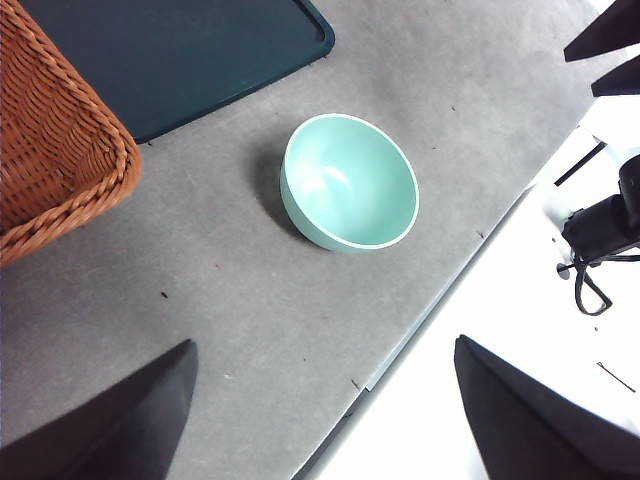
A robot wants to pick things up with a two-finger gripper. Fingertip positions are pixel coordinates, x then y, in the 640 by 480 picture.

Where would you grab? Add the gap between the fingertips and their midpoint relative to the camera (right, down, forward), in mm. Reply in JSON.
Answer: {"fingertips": [[286, 259], [307, 200]], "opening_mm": 58, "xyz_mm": [-24, -9, 361]}

